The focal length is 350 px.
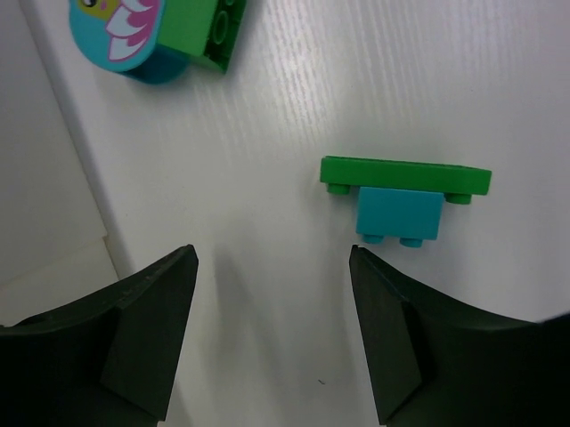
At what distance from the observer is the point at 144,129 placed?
6.86 inches

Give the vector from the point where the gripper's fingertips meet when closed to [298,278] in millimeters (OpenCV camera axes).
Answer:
(12, 15, 29)

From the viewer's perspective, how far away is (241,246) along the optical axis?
17.9cm

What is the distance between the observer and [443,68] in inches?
5.97

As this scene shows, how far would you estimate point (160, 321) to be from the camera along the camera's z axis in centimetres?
11.0

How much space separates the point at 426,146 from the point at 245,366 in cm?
14.8

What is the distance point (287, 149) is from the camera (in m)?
0.167

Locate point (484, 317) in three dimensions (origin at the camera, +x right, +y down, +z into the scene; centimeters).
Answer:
(4.2, 2.2, 7.5)

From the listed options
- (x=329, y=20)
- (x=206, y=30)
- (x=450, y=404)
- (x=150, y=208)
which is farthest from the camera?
(x=150, y=208)

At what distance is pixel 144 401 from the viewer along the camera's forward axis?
9.8 cm

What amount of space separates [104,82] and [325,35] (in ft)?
0.362

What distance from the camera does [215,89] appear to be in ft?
0.545

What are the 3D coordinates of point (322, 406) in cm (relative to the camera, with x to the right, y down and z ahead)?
(1.9, 10.6, 19.1)

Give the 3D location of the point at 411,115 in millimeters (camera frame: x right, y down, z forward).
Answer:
(55, -45, 157)

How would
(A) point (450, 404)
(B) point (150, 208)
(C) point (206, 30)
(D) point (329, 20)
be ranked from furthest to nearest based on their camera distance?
(B) point (150, 208), (D) point (329, 20), (C) point (206, 30), (A) point (450, 404)

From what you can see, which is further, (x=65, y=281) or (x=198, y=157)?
(x=198, y=157)

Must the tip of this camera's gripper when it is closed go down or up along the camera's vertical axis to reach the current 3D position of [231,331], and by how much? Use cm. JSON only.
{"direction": "down", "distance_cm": 4.5}

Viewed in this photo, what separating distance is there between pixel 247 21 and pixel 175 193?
8.9cm

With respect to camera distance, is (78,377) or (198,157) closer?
(78,377)

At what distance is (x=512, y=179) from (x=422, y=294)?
0.326ft

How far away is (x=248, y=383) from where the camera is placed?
19.4 centimetres

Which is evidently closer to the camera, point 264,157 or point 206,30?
point 206,30

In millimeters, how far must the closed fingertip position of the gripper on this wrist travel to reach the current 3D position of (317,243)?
33

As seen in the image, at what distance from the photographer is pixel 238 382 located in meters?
0.194

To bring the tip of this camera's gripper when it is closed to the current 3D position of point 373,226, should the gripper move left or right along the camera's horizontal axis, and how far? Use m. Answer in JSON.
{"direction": "right", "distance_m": 0.041}

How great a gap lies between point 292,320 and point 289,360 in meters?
0.024

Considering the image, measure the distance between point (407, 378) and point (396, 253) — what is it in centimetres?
9.2
